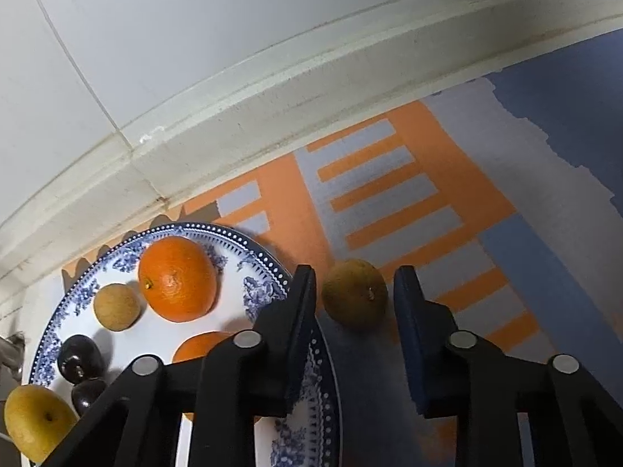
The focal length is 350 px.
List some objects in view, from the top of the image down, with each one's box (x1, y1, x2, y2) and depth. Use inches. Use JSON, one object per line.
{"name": "orange fruit", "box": [138, 236, 217, 322], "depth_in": 5.3}
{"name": "yellow fruit", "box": [322, 259, 388, 332], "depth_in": 4.8}
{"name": "yellow fruit", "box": [93, 283, 141, 332], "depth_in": 5.7}

